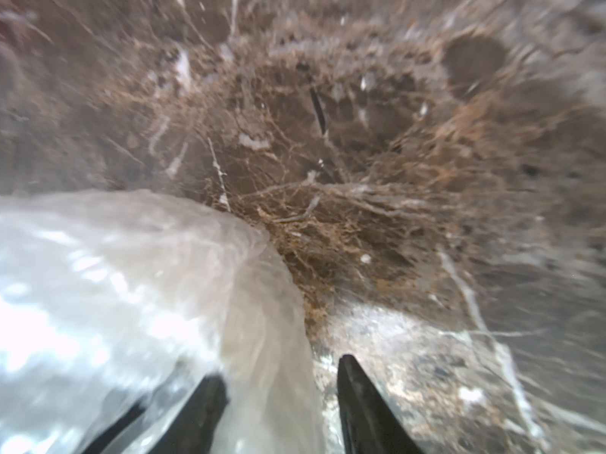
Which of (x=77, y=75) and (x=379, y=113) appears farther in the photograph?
(x=77, y=75)

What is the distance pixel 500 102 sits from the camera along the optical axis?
8.2 cm

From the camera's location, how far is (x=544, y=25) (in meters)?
0.074

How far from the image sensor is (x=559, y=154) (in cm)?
8.1

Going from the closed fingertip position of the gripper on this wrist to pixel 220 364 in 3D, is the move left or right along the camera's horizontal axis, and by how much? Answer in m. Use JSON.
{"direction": "left", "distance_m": 0.023}

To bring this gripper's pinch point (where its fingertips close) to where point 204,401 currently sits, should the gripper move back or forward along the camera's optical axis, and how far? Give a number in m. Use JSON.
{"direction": "back", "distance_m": 0.026}

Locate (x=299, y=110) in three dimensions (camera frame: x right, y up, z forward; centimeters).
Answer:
(-0.2, 4.4, 10.2)

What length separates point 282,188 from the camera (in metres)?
0.115

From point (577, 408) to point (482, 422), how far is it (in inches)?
1.24

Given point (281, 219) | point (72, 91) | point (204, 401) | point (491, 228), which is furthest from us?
point (72, 91)

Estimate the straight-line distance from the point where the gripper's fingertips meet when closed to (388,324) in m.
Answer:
0.050

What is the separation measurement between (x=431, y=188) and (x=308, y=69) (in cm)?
6.2

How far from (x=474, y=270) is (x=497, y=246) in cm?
1.1

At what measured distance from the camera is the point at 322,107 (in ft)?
0.326

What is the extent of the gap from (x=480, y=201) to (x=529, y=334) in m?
0.050

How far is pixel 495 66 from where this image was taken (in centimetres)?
8.0

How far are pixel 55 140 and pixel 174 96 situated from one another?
0.117 m

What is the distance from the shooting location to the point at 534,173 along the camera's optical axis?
84 mm

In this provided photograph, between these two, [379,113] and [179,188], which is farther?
[179,188]

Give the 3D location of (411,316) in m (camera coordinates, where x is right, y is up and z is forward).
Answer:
(0.045, -0.035, 0.111)

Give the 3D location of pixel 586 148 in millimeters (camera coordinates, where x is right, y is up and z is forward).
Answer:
(81, 21, 79)

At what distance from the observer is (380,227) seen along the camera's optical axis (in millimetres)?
105

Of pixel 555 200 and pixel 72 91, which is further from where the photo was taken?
pixel 72 91

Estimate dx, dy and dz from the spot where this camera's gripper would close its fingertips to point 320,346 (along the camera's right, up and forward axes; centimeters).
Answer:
(1.5, -0.7, 3.8)

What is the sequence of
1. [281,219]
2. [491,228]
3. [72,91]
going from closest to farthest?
[491,228], [281,219], [72,91]

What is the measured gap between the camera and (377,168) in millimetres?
99

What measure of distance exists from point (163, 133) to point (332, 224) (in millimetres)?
99
